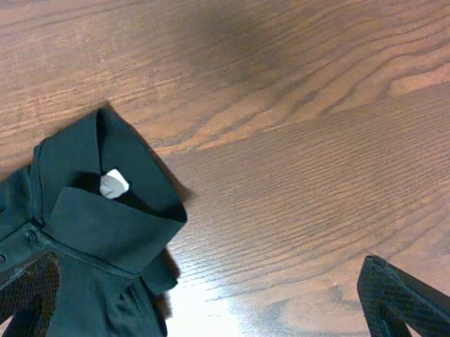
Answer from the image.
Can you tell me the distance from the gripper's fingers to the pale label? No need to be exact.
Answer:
243 mm
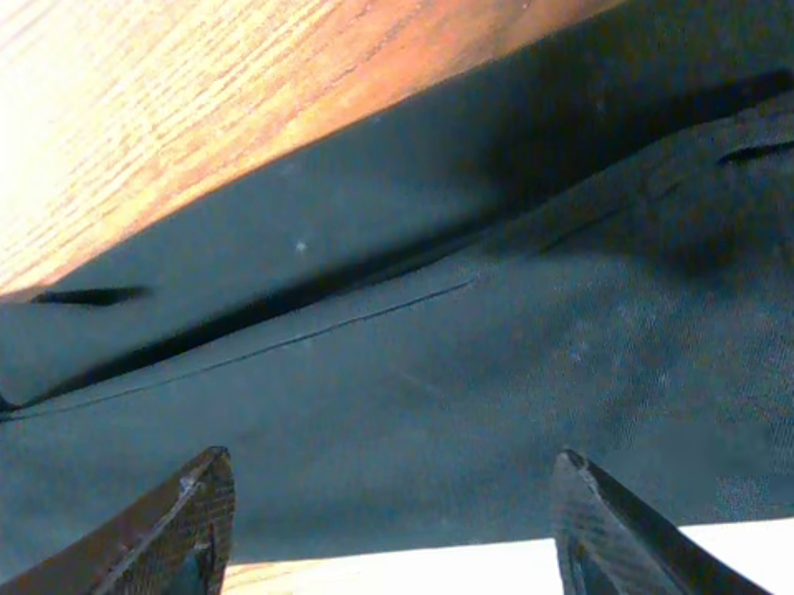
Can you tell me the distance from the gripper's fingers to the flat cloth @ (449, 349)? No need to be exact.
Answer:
120 mm
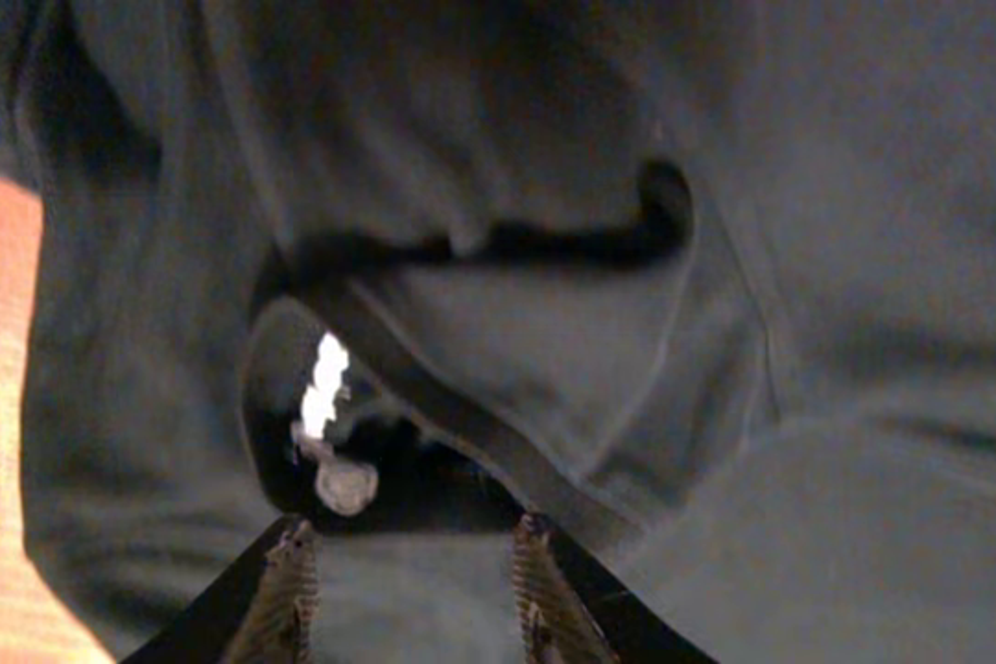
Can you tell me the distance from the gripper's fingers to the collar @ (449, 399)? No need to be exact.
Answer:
78 mm
